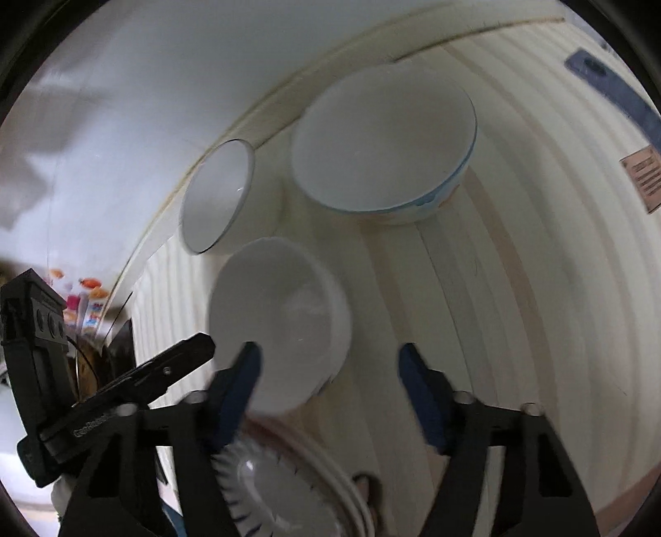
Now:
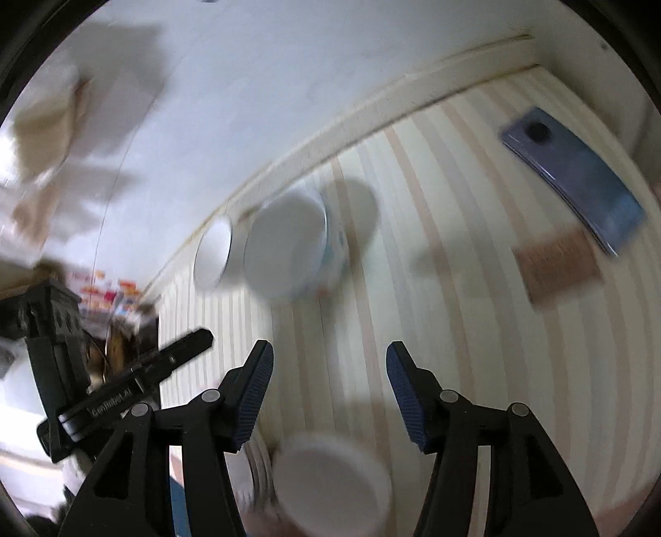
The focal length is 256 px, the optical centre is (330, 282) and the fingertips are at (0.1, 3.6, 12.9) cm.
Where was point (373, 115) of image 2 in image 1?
[431, 28]
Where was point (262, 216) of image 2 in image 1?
[321, 113]
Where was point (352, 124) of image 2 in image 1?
[407, 35]
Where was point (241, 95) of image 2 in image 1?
out of view
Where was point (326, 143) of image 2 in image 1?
[377, 51]
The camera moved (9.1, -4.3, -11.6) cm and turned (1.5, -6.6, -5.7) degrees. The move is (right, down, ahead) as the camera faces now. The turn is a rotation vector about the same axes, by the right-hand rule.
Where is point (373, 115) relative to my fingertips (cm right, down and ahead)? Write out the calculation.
Same point in image 1: (431, 28)
Lens distortion: too large to triangulate
Depth ≈ 25.0 cm
Right of the camera ≈ 5.1 cm
Down from the camera ≈ -19.7 cm
From the fingertips = (right, down, depth) - fingertips = (5.1, -19.7, 25.0) - (0.1, 3.6, 12.9) = (5.0, -23.3, 12.1) cm
Would closing now pinch that exact spot? no
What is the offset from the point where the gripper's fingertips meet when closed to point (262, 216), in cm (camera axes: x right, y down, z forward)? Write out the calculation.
Same point in image 1: (321, 113)
Lens distortion: significant, but it mostly cancels in the depth
With the camera's turn undone = (321, 113) rotated by (-1.5, 6.6, 5.7) degrees = (367, 123)
Parallax in x = 367 - 262 = 105 px
Pixels from centre = 367 - 330 = 37 px
Depth = (focal length × move right - pixels from centre × move ahead) / parallax = (256 × 9.1 - 37 × (-11.6)) / 105 = (2329.6 - (-429.2)) / 105 = 2758.8 / 105 = 26.3 cm
Right of the camera ≈ -7.2 cm
Down from the camera ≈ -7.1 cm
From the fingertips = (right, down, depth) - fingertips = (-7.2, -7.1, 26.3) - (0.1, 3.6, 12.9) = (-7.3, -10.7, 13.4) cm
Would closing now pinch that exact spot? no
